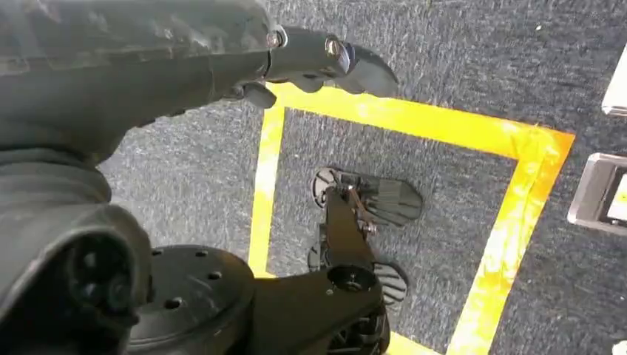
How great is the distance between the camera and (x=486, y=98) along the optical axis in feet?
1.60

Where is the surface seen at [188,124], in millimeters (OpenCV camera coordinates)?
(-335, -139, 810)

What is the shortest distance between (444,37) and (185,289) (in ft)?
1.66

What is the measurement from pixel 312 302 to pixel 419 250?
397mm

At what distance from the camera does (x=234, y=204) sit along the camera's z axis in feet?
2.61

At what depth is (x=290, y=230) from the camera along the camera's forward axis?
729 mm

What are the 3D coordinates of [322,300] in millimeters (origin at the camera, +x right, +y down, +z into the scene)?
(3, 97, 251)

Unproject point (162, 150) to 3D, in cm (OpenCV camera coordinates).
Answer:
(-43.7, -7.9, 88.1)

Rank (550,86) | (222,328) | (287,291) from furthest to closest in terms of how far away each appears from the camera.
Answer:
(550,86), (287,291), (222,328)

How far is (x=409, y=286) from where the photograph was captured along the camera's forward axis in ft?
2.02

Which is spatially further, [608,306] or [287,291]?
[608,306]

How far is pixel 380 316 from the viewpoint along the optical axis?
0.26 metres

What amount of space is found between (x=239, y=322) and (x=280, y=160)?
0.53 meters

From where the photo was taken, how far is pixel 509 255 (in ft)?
1.70

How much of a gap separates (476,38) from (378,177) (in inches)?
10.73

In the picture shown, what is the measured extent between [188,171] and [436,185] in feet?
2.07

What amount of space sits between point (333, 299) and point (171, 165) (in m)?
0.76

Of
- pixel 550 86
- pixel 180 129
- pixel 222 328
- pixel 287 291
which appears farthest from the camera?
pixel 180 129

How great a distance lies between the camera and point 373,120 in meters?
0.58

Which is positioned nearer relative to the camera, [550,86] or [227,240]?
[550,86]

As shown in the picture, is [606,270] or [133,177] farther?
[133,177]

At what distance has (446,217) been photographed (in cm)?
55.5

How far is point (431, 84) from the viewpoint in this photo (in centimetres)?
51.9
